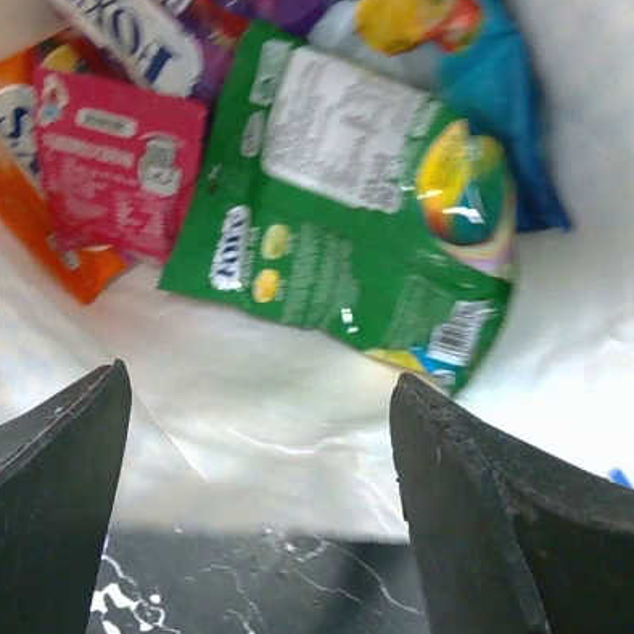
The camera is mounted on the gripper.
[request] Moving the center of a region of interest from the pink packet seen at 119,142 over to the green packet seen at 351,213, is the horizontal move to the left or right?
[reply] right
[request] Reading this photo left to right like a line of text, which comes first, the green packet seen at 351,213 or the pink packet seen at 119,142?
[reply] the pink packet
